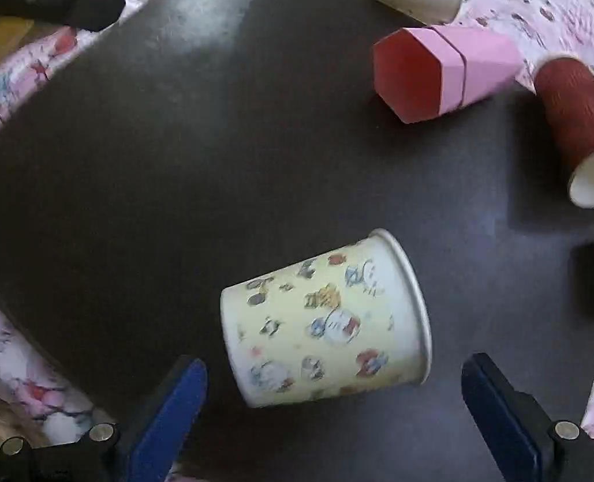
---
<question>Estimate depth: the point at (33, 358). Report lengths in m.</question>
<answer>0.163 metres.</answer>
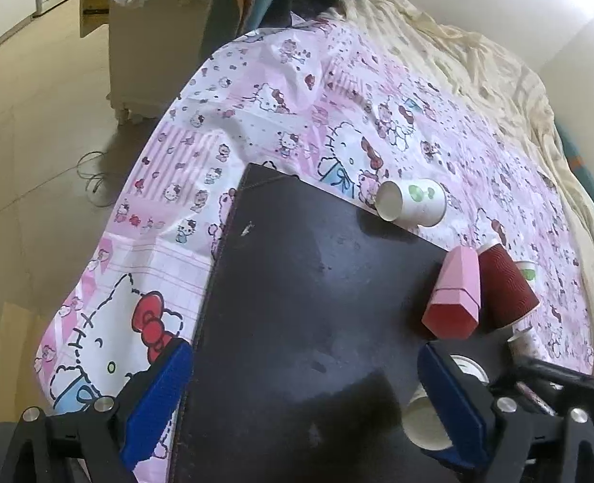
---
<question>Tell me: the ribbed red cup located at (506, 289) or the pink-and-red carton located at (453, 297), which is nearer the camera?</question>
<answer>The pink-and-red carton.</answer>
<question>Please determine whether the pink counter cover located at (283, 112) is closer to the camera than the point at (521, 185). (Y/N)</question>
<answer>Y.</answer>
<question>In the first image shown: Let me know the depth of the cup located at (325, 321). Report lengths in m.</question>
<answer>0.123 metres.</answer>
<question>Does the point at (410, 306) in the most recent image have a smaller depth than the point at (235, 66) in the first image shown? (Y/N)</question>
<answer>N.</answer>
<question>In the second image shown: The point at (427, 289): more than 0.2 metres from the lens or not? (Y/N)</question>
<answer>Y.</answer>
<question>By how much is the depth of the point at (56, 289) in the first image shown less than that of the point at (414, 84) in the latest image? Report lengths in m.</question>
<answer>0.506 metres.</answer>
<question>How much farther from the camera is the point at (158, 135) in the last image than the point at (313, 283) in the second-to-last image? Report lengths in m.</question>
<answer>0.171 metres.</answer>
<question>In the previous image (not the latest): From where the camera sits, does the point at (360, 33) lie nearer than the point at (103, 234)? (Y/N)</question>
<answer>N.</answer>
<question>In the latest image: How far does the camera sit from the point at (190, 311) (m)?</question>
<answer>0.228 metres.</answer>
